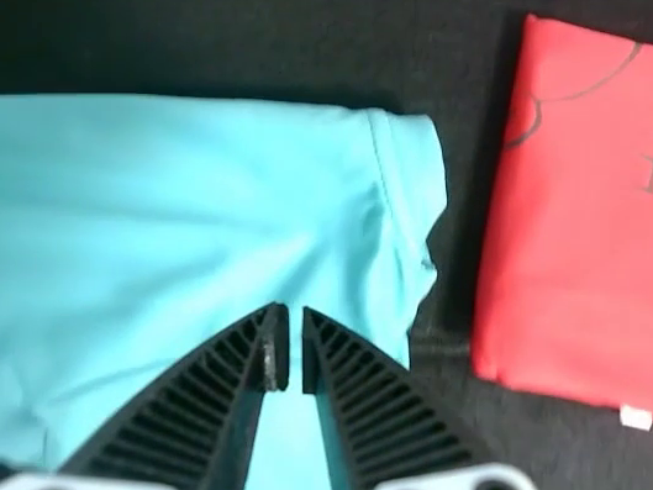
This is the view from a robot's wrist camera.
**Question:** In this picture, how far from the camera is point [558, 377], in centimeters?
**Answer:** 23.2

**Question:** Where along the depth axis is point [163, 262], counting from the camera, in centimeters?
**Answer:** 23.7

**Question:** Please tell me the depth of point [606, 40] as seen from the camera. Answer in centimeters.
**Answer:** 24.6

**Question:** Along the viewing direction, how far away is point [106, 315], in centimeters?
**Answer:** 23.3

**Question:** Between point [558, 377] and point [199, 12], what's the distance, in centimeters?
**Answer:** 21.6

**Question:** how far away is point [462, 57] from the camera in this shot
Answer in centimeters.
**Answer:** 25.0

